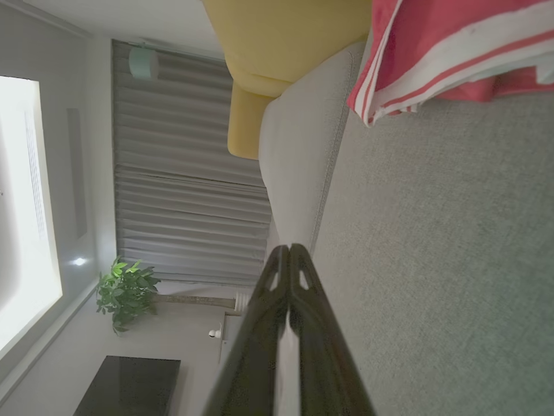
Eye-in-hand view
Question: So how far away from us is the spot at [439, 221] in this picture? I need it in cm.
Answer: Close to 16.7cm.

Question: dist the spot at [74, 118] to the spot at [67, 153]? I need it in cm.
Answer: Roughly 39.6cm.

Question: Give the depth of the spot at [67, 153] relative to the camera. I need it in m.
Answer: 3.148m from the camera.

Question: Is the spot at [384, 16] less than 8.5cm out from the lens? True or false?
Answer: false

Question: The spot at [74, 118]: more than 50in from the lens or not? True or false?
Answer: true

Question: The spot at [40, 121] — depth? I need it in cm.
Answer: Around 263.8cm.

